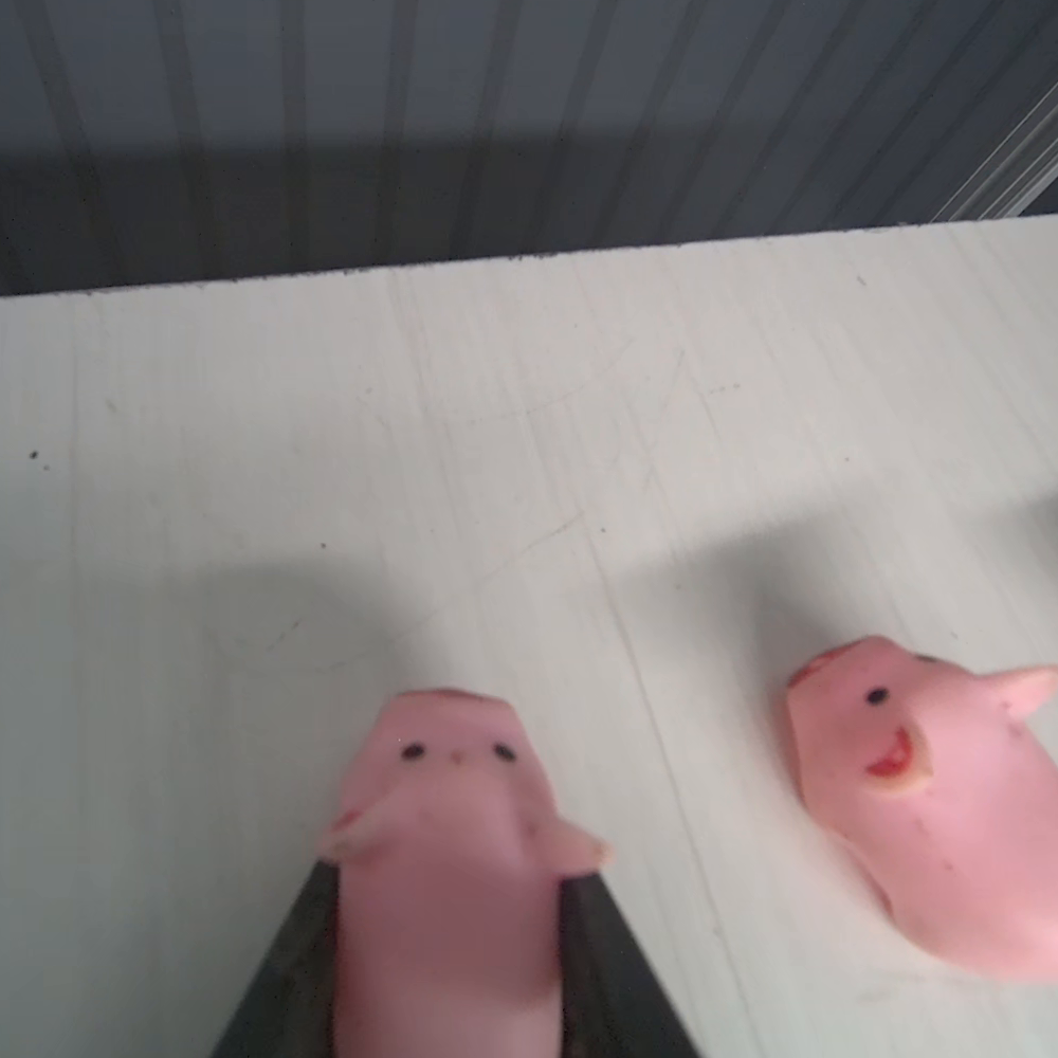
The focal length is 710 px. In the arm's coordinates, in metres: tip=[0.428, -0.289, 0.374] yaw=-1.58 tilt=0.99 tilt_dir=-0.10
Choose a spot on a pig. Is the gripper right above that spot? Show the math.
Pig: at (445, 815)
Where the gripper would land: (445, 896)
Offset right in the picture ≈ -0.003 m
Offset up in the picture ≈ 0.007 m
Picture right, in the arm's axes = (cos(yaw), sin(yaw)) = (cos(-1.58), sin(-1.58)) = (-0.009, -1.000)
Picture up, in the arm's axes = (-sin(yaw), cos(yaw)) = (1.000, -0.009)
Move = offset right · picture right + offset up · picture up = -0.003 · (-0.009, -1.000) + 0.007 · (1.000, -0.009) = (0.007, 0.003) m
New position = tip + move = (0.428, -0.289) + (0.007, 0.003) = (0.435, -0.286) m
Length of the move = √(0.007² + 0.003²) = 0.008 m
Lined up (within 0.02 m)? 0.008 < 0.02, so yes
